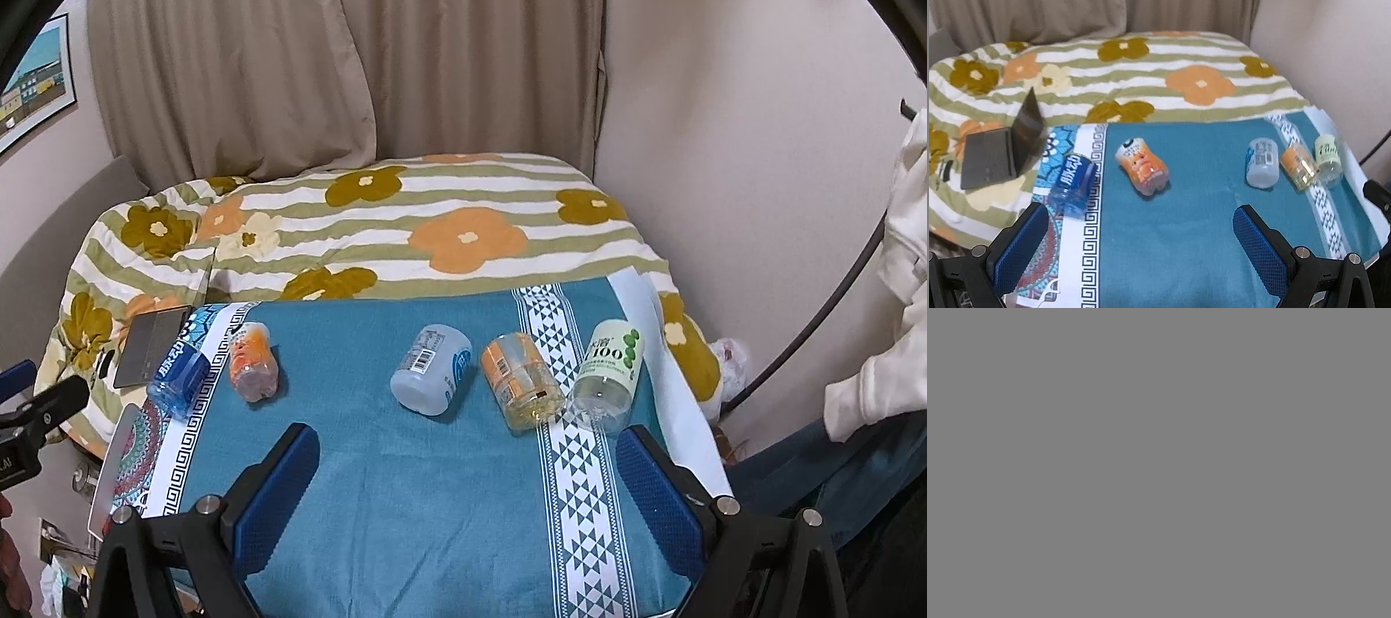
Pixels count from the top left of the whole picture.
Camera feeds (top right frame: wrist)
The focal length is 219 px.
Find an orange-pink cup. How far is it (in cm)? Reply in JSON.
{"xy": [1143, 166], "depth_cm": 32.5}
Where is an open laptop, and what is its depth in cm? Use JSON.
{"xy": [1001, 152], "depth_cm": 66.2}
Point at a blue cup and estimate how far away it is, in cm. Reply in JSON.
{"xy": [1073, 186], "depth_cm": 30.1}
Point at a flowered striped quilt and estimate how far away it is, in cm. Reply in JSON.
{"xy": [1143, 85], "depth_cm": 86.4}
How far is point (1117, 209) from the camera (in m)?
0.340
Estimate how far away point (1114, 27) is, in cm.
116.6
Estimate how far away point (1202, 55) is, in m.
1.020
